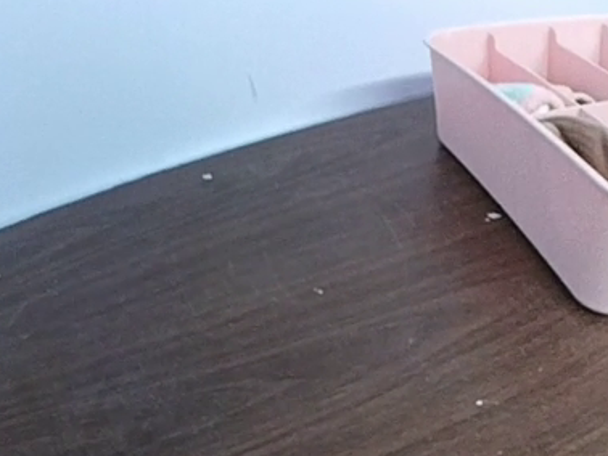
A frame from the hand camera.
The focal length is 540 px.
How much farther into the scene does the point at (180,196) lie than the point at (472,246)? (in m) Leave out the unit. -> 0.083
